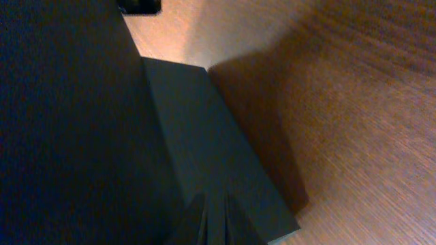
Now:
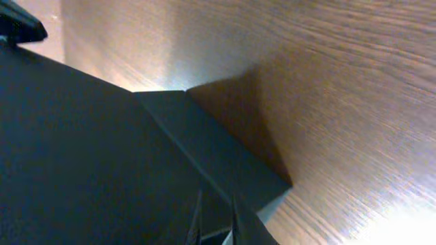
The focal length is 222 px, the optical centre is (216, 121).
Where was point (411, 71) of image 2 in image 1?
out of view
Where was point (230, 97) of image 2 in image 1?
[248, 107]
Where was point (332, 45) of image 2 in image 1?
[401, 62]
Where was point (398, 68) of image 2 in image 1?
out of view
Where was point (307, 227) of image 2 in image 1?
out of view
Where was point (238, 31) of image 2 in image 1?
[271, 27]
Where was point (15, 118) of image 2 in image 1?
out of view
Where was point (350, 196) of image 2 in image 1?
out of view
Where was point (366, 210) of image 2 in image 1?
out of view
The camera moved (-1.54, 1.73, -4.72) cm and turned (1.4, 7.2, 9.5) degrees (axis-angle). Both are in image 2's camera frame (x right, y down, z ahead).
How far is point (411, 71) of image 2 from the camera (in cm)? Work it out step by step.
In image 1: out of view, so can't triangulate
Estimated depth ≈ 15.0 cm
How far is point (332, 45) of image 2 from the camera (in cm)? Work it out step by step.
In image 1: (401, 62)
Lens distortion: small
Without the rotation = (401, 62) rotated by (-1.4, -7.2, -9.5) degrees = (347, 48)
Shift in x = 347 − 332 = 15 px
Pixels from centre = 347 − 216 = 131 px
Depth = (focal length × move right − pixels from centre × move ahead) ÷ shift = (222 × (-1.54) − 131 × (-4.72)) ÷ 15 = (-341.88 − (-618.32)) ÷ 15 = 276.44 ÷ 15 = 18.4 cm
